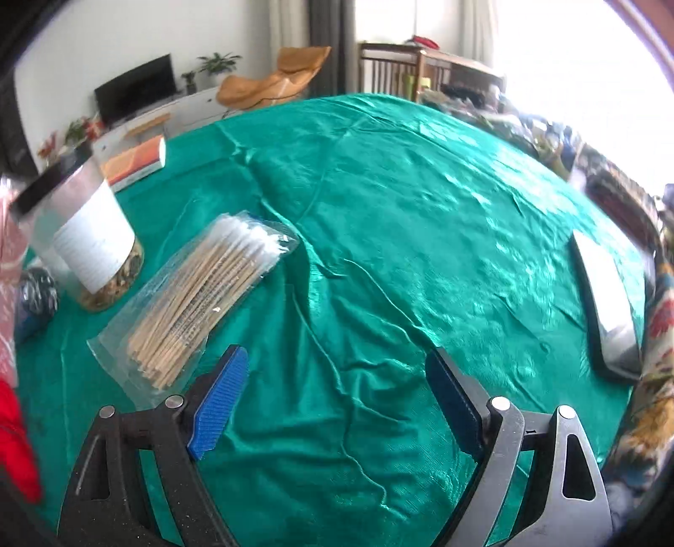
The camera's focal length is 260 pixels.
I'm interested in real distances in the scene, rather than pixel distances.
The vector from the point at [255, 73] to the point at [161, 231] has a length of 2.91 m.
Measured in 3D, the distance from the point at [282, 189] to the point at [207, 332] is 0.15 m.
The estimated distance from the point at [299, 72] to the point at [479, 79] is 2.16 m.
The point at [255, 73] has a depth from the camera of 2.05 m.
